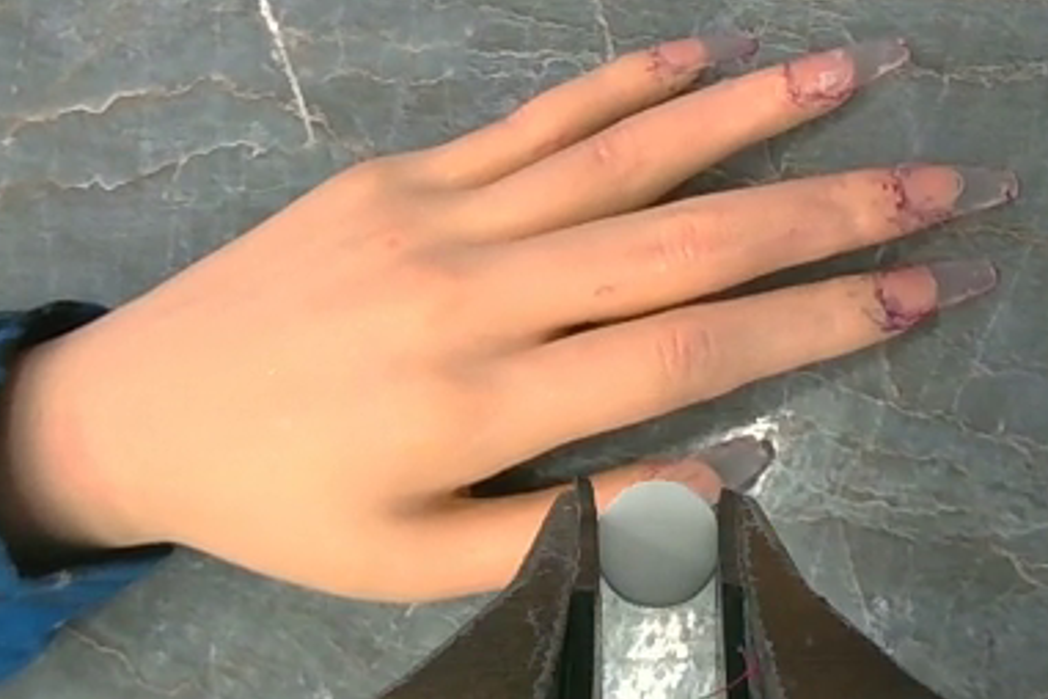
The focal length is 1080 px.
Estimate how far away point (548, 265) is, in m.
0.193
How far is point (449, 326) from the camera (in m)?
0.192
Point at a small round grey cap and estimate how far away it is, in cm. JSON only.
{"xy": [661, 529], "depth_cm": 13.1}
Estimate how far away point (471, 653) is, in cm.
9.2
